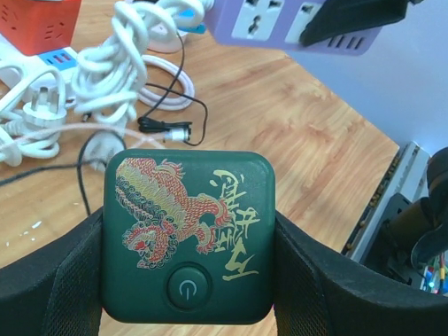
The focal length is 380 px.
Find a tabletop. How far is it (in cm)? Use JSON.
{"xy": [306, 128], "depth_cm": 57.6}
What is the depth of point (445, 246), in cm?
41.6
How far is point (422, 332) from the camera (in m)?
0.050
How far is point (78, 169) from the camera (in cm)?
35.2
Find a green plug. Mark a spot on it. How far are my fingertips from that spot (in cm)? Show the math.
Where the fingertips would meet: pixel (190, 215), depth ≈ 14.9 cm
Green plug: pixel (189, 217), depth ≈ 11.9 cm
Ahead = object depth - fingertip depth = 11.9 - 14.9 = -3.0 cm
Right of the fingertips ≈ 0.0 cm
Down from the fingertips ≈ -0.3 cm
Total distance = √(ahead² + right² + down²) = √((-3.0)² + 0.0² + (-0.3)²) = 3.0 cm
